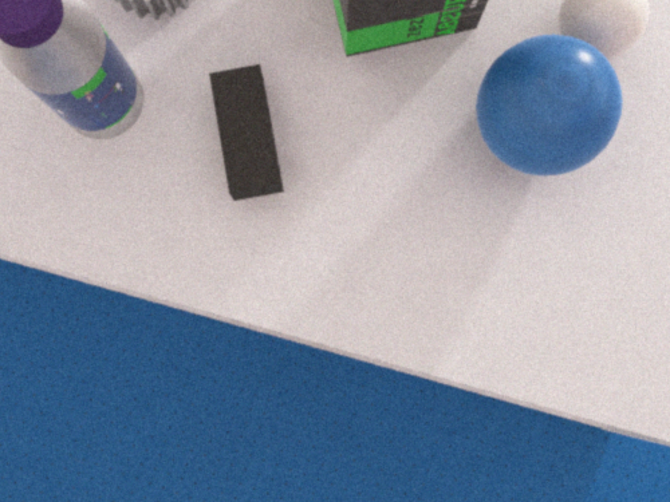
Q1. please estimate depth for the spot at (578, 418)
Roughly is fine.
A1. About 57 centimeters.

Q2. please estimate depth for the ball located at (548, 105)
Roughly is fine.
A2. About 33 centimeters.

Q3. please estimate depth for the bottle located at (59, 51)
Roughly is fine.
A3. About 30 centimeters.

